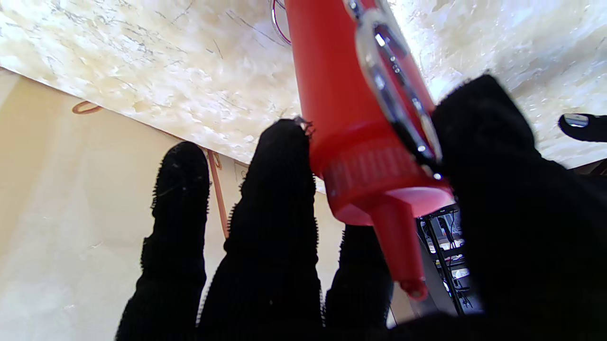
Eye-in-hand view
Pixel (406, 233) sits 73 mm from the camera.
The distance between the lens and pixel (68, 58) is 226 mm.
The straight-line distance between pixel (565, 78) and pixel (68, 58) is 566 mm.
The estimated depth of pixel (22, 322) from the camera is 163 mm.
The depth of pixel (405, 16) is 230 mm.
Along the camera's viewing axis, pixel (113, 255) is 223 mm out.
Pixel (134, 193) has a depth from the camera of 269 mm.
